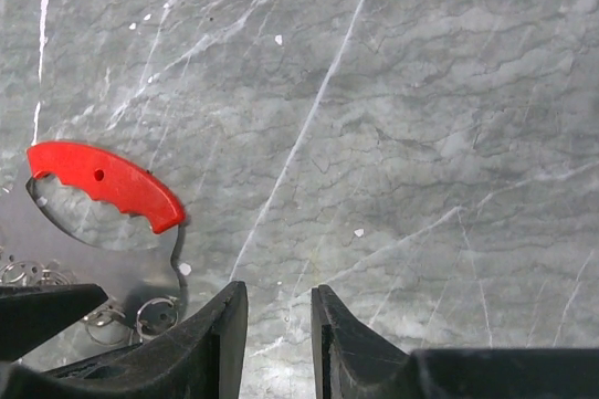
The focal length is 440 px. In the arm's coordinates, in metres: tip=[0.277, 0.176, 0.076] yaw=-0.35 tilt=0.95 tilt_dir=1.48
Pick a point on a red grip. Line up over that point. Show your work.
Red grip: pixel (106, 176)
Going straight down, the gripper lands at: (335, 277)
Offset right in the image ≈ -0.132 m
Offset up in the image ≈ 0.055 m
Image right, in the arm's axes = (cos(yaw), sin(yaw)) = (cos(-0.35), sin(-0.35)) = (0.939, -0.343)
Image up, in the arm's axes = (-sin(yaw), cos(yaw)) = (0.343, 0.939)
Move = offset right × image right + offset up × image up = -0.132 × (0.939, -0.343) + 0.055 × (0.343, 0.939) = (-0.105, 0.097) m
Target = tip + move = (0.277, 0.176) + (-0.105, 0.097) = (0.172, 0.273) m
Distance to move = √((-0.105)² + 0.097²) = 0.143 m
Lined up to begin with (within 0.02 m)? 0.143 ≥ 0.02, so no
